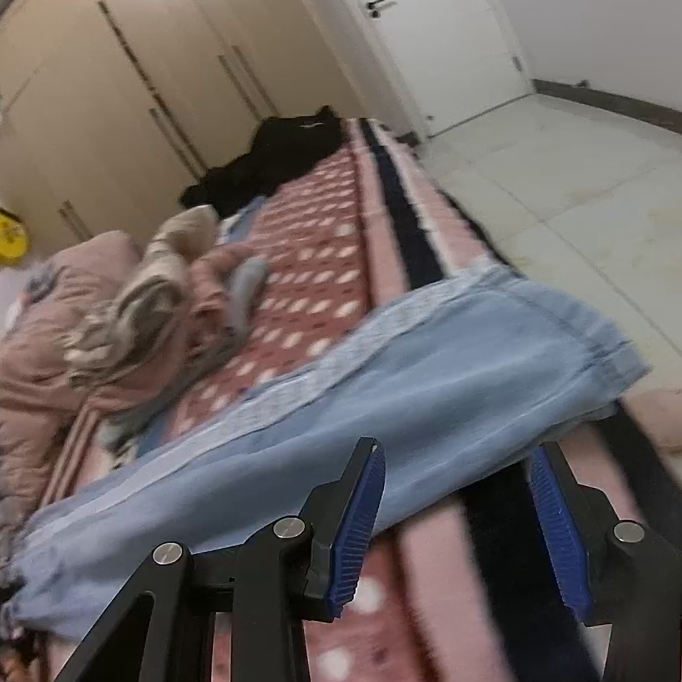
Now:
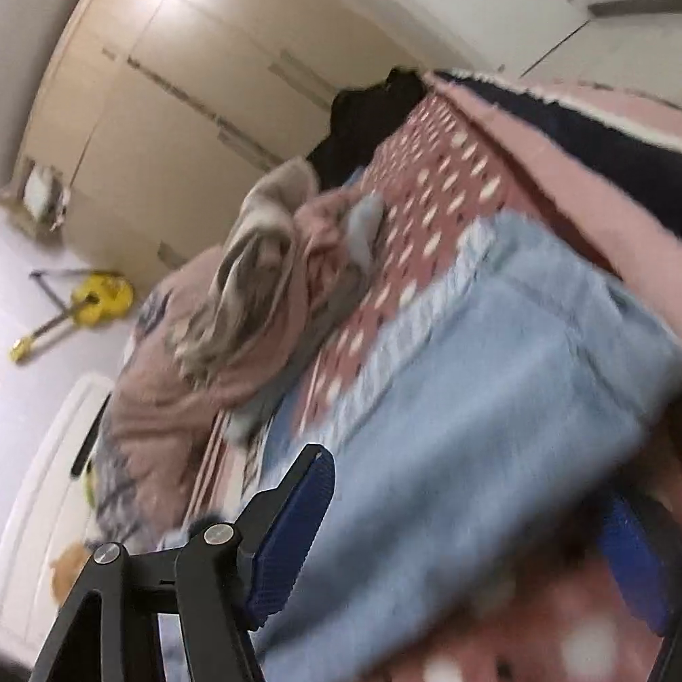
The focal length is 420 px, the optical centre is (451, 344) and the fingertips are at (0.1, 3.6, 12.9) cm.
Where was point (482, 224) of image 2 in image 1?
[329, 346]
